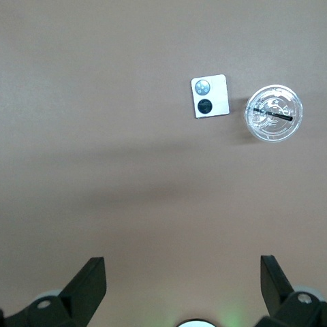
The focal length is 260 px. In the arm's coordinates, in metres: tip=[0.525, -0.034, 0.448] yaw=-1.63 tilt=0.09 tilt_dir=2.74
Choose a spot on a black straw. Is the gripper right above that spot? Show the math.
Black straw: at (275, 115)
Spot straight below the gripper: (199, 151)
Gap right in the picture ≈ 0.134 m
Gap up in the picture ≈ 0.081 m
Picture right, in the arm's axes = (cos(yaw), sin(yaw)) = (cos(-1.63), sin(-1.63)) = (-0.059, -0.998)
Picture up, in the arm's axes = (-sin(yaw), cos(yaw)) = (0.998, -0.059)
Move = gap right × picture right + gap up × picture up = 0.134 × (-0.059, -0.998) + 0.081 × (0.998, -0.059) = (0.073, -0.139) m
New position = tip + move = (0.525, -0.034) + (0.073, -0.139) = (0.598, -0.173) m
Length of the move = √(0.073² + (-0.139)²) = 0.157 m
Lined up (within 0.02 m)? 0.157 ≥ 0.02, so no
